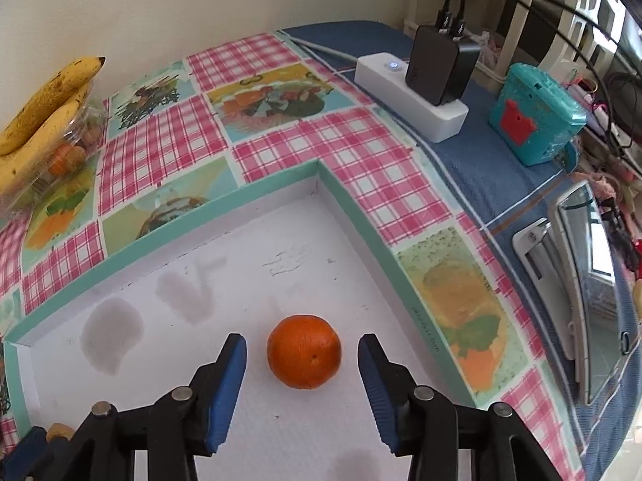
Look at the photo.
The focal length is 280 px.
**Which of the orange at x=305, y=347 or the white power strip could a straight wire from the camera reach using the shorter length?**
the orange

**Picture a shutter sliding up over the image from the bottom. Which gets covered first: the white power strip or the orange at x=305, y=347?**
the orange

**With only the camera's flash as light, would the white power strip receive less flash light than the orange at x=305, y=347?**
yes

